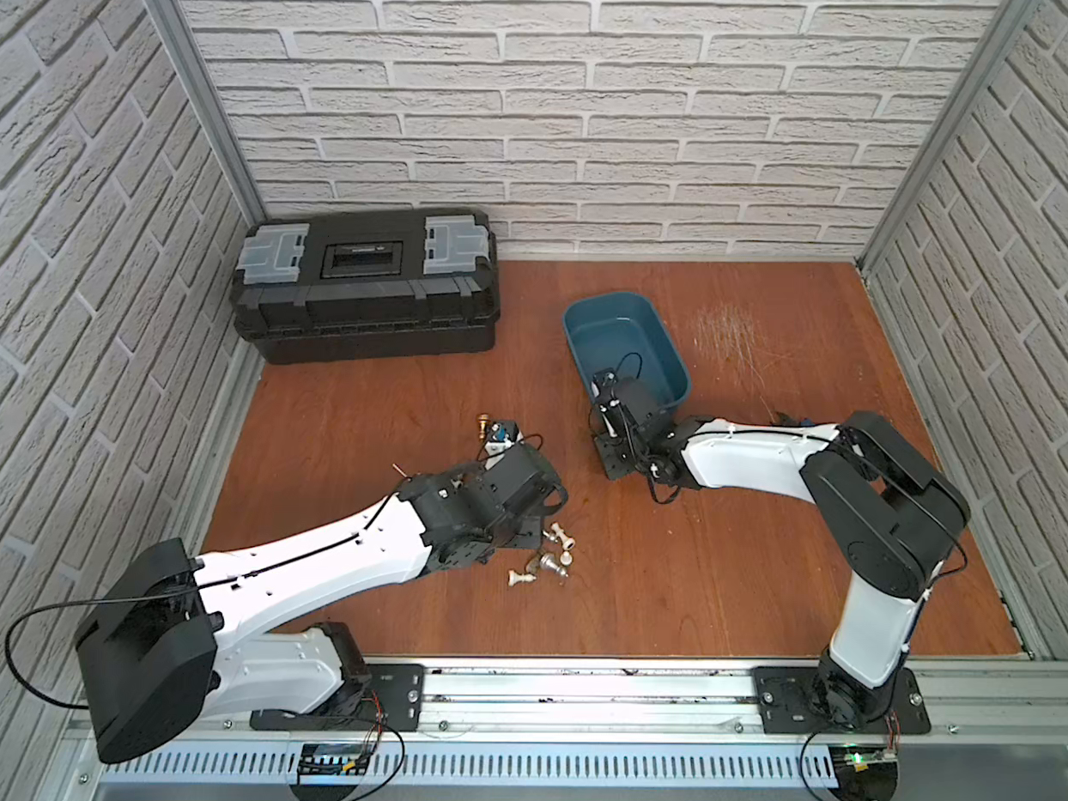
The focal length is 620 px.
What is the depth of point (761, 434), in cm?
61.6
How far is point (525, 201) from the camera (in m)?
1.171
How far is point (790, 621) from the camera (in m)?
0.823
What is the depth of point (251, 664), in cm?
52.7
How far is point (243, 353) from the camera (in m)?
1.136
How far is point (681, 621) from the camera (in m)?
0.816
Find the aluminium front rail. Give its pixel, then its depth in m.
(478, 704), 0.770 m
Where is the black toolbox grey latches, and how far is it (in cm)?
(390, 284), 95.4 cm
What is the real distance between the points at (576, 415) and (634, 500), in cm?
16.3
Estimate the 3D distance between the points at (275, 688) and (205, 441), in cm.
58.3
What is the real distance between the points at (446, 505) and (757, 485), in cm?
30.5
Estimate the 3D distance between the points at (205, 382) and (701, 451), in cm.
81.5
